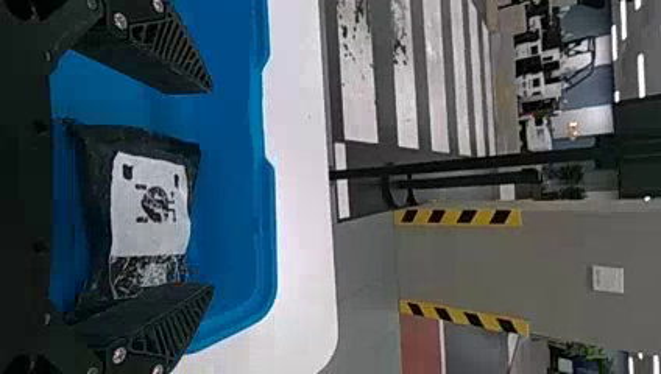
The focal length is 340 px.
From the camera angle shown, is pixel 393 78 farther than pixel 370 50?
Yes

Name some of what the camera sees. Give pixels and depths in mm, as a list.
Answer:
- black packet (147,203): 220 mm

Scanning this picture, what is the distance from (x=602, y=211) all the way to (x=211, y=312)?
81.08 inches

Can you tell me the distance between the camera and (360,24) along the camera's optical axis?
83.36 inches

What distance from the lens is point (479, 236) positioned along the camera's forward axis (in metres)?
2.046

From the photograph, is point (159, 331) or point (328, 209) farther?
point (328, 209)

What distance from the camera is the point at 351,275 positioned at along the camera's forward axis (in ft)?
6.172

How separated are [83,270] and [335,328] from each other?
32.3 centimetres

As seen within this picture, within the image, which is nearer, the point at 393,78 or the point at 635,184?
the point at 635,184

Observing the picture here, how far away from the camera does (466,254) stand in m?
2.089

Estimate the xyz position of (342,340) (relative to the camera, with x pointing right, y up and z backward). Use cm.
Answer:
(3.7, -81.5, -177.2)

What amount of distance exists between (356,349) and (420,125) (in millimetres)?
1851

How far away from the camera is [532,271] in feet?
6.188

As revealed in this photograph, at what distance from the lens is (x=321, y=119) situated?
1.484 feet

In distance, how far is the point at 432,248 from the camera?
2213 millimetres

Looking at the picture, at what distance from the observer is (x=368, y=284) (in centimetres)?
204.2

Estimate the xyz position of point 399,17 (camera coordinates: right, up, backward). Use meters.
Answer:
(0.509, 1.321, -2.647)

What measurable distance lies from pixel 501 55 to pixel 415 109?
15.815 ft
